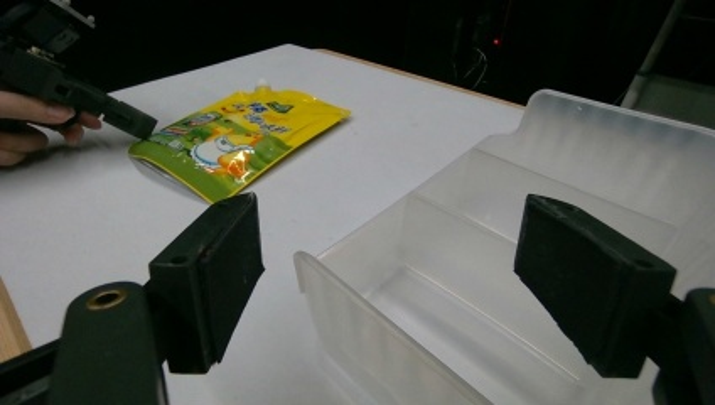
<question>What's the z-distance of the point at (142,117) from the camera? A rough figure will do.</question>
<answer>365 mm</answer>
<question>What's the camera's distance to the point at (184,336)? A rough figure will do.</question>
<answer>67 mm</answer>
<question>Estimate the depth separation of the point at (478,86) relative to the point at (548,124). A rough figure will do.</question>
<answer>1640 mm</answer>
<question>Which is the far one, the point at (49,294) or the point at (80,240)?</question>
<answer>the point at (80,240)</answer>
<question>camera to the point at (161,161) distance pls
A rough figure will do.</question>
<answer>344 mm</answer>
<question>What distance is there between the point at (184,336) and the point at (80,240)? A rough figure will do.</question>
<answer>280 mm</answer>
